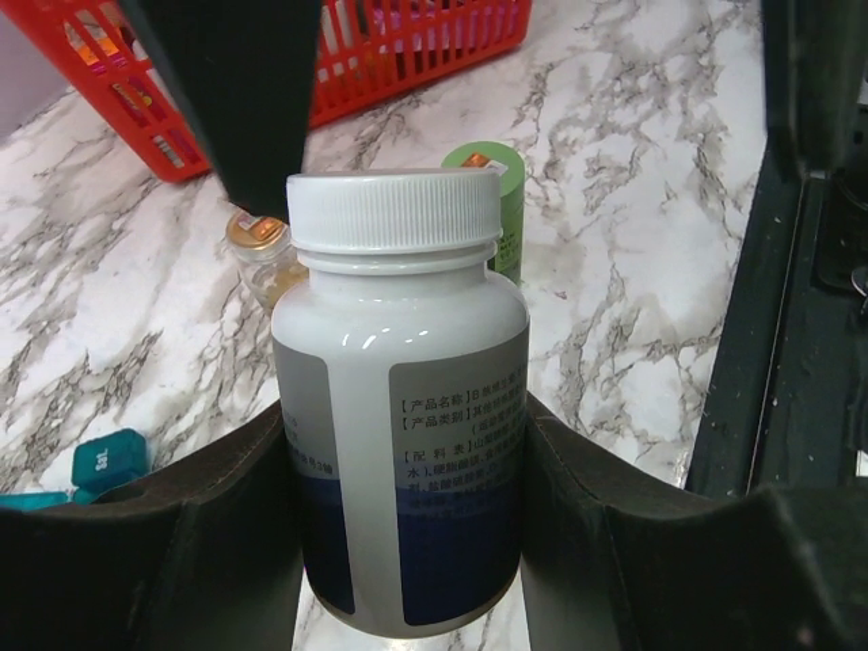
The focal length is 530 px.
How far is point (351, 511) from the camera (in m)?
0.094
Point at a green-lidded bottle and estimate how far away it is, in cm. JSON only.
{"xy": [495, 156], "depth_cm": 30.9}
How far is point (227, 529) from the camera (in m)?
0.081
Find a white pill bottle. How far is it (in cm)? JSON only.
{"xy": [402, 339], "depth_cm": 8.3}
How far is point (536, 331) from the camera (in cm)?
36.9
